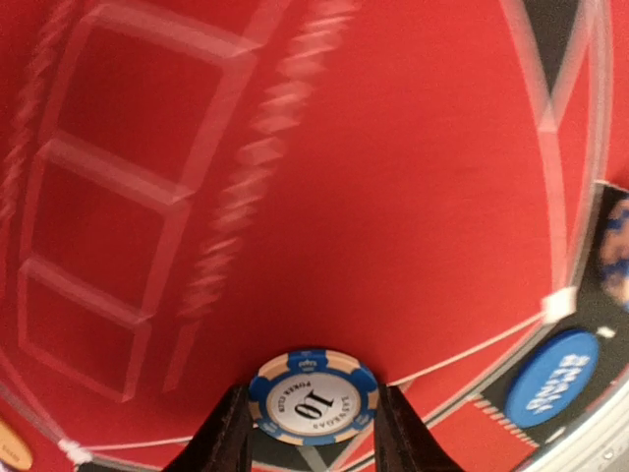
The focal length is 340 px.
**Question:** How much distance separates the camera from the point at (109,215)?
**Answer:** 7.5 cm

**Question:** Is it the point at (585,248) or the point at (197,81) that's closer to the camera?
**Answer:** the point at (197,81)

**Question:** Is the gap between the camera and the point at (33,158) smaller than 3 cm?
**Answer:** no

